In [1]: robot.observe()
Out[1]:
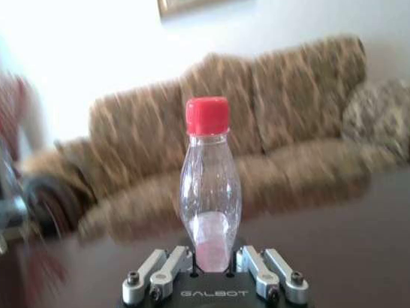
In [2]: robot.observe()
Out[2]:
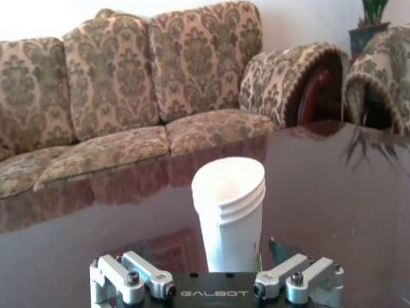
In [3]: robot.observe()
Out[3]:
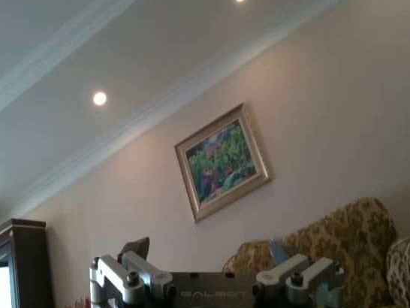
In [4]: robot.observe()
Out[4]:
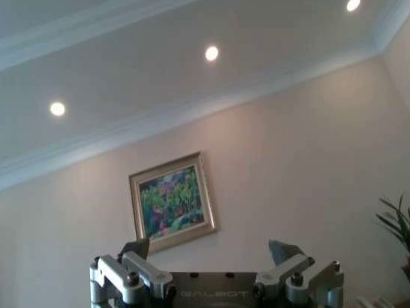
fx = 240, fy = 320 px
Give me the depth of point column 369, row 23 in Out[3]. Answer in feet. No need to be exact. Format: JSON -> {"estimate_ft": 8}
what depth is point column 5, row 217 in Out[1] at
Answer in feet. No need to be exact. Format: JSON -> {"estimate_ft": 5}
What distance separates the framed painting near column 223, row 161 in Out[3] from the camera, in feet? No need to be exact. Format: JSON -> {"estimate_ft": 8}
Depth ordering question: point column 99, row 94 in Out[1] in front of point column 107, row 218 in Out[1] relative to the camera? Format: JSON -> {"estimate": false}
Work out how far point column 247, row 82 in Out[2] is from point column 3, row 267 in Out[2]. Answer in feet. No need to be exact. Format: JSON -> {"estimate_ft": 5}
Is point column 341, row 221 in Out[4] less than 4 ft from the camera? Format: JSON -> {"estimate": false}
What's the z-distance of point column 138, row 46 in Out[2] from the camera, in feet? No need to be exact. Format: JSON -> {"estimate_ft": 5}
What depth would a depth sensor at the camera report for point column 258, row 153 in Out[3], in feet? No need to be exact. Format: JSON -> {"estimate_ft": 8}
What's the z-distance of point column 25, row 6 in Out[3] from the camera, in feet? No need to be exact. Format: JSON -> {"estimate_ft": 6}
